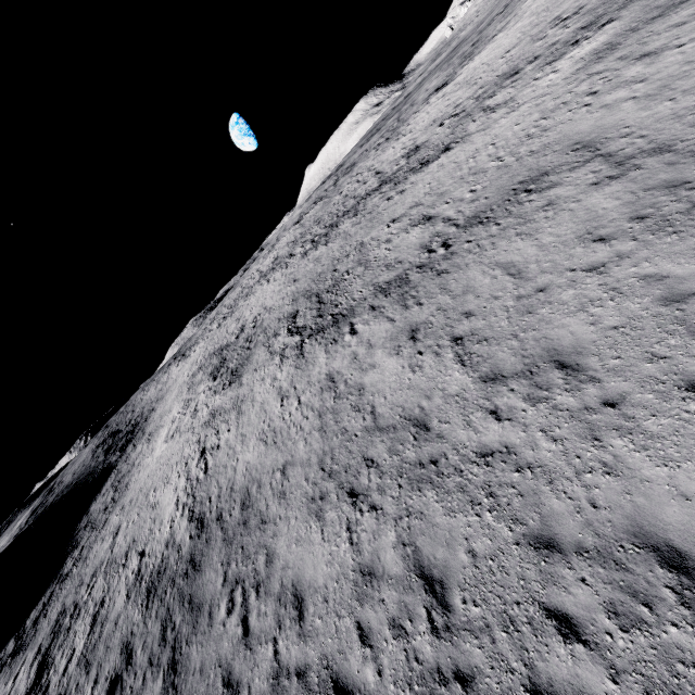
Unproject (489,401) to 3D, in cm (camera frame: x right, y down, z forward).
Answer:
(371, 141, 909)

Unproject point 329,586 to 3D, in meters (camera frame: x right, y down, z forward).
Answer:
(-0.46, 6.17, 8.95)

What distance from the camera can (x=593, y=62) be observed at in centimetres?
1552

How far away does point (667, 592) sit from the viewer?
5098 mm

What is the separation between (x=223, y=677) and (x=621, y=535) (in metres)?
10.5

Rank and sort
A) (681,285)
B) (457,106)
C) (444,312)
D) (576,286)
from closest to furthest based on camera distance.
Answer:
(681,285)
(576,286)
(444,312)
(457,106)

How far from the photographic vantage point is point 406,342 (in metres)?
13.2

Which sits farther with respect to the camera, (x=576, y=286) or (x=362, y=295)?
(x=362, y=295)

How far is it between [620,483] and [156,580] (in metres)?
17.7

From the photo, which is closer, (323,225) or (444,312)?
(444,312)

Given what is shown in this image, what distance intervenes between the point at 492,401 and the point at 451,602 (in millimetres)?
4562

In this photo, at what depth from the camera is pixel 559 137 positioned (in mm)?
14086

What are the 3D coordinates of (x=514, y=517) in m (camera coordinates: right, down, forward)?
(3.38, 3.44, 7.04)

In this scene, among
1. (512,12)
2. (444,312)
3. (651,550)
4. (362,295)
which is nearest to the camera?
(651,550)

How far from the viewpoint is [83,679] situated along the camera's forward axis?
14406mm

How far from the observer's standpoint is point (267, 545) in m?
11.5

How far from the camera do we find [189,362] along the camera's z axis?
5778 cm

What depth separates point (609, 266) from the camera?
901 centimetres

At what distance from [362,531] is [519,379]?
576cm

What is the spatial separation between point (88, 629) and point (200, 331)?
209ft

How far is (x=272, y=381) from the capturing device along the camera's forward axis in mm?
20125

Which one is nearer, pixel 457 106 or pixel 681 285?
pixel 681 285

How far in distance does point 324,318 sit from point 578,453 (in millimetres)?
15252
